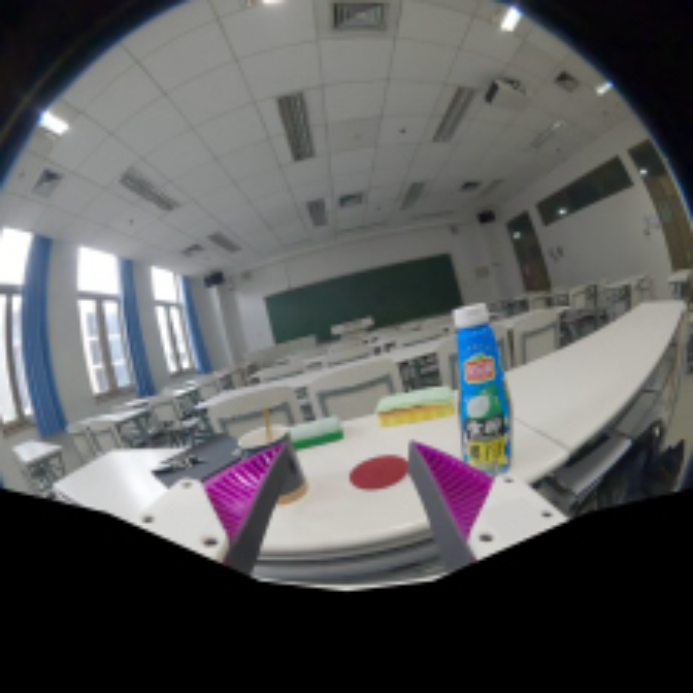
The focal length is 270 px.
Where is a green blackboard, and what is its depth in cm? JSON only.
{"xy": [357, 301], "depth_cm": 596.1}
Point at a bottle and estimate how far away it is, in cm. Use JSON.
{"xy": [477, 388], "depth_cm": 25.4}
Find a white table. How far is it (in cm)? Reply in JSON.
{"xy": [341, 521], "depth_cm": 26.3}
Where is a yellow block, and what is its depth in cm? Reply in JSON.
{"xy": [413, 409], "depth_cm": 50.5}
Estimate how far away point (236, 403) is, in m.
1.153
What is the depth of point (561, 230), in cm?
347.9
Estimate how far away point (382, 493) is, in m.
0.301
